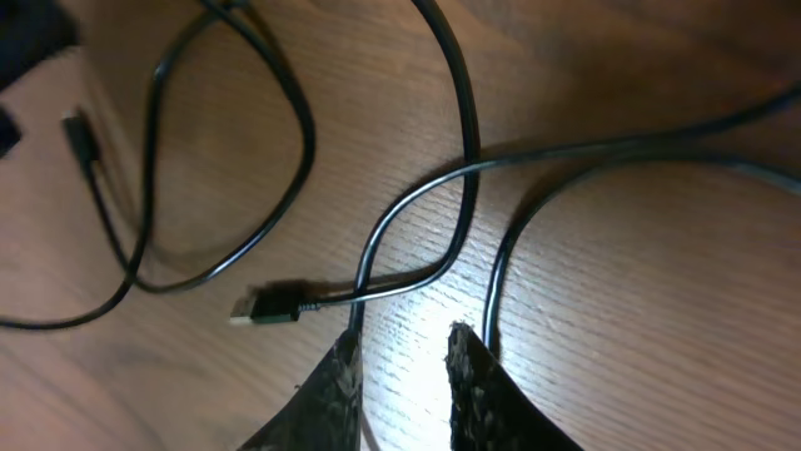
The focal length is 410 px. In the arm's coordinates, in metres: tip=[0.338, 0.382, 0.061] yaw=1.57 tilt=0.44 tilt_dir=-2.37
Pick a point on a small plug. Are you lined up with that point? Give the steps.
Small plug: at (277, 301)
Spot straight below the gripper: (453, 293)
Gap right in the picture ≈ -0.078 m
Gap up in the picture ≈ -0.009 m
Picture right, in the arm's axes = (cos(yaw), sin(yaw)) = (cos(1.57), sin(1.57)) = (0.001, 1.000)
Picture up, in the arm's axes = (-sin(yaw), cos(yaw)) = (-1.000, 0.001)
Move = gap right × picture right + gap up × picture up = -0.078 × (0.001, 1.000) + (-0.009) × (-1.000, 0.001) = (0.009, -0.078) m
Target = tip + move = (0.338, 0.382) + (0.009, -0.078) = (0.347, 0.304) m
Length of the move = √(0.009² + (-0.078)²) = 0.079 m
Lined up (within 0.02 m)? 0.079 ≥ 0.02, so no
